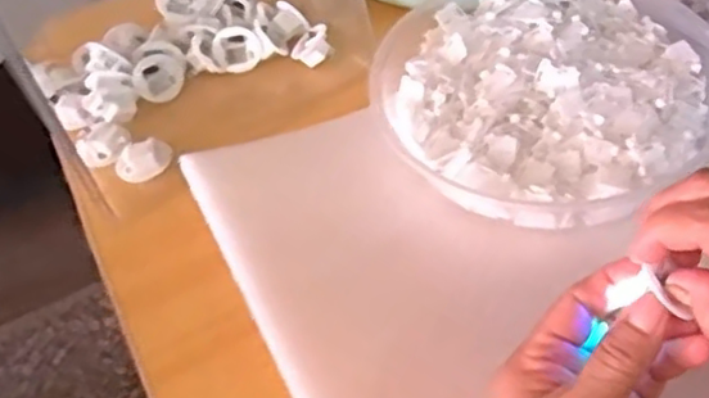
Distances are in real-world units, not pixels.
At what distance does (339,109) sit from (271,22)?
83 mm

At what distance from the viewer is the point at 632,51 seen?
50.1 cm

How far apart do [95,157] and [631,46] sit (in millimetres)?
354

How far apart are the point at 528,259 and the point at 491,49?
15.4 cm

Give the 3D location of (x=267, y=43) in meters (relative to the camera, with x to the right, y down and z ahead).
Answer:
(-0.058, -0.113, 0.589)

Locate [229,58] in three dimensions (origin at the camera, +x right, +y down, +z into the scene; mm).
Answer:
(-86, -104, 602)

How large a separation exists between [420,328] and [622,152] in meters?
0.16

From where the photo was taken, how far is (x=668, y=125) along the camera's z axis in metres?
0.46

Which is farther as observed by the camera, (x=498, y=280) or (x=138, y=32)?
(x=138, y=32)

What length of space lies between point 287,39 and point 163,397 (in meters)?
0.28

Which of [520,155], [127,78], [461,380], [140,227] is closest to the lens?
[461,380]

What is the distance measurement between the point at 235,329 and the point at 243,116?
8.00 inches

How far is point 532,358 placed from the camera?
1.091ft

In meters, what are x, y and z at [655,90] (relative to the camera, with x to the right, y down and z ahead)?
(0.190, -0.067, 0.470)

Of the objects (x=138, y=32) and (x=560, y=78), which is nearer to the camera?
(x=560, y=78)

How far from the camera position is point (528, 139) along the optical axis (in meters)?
0.47

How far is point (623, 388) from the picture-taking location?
0.996 feet

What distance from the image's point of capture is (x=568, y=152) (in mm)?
459

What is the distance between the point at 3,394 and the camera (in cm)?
134.9

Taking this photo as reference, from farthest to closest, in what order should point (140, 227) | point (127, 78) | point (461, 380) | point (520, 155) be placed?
point (127, 78) > point (140, 227) > point (520, 155) > point (461, 380)

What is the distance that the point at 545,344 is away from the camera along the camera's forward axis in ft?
1.10

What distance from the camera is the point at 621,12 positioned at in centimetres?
52.8
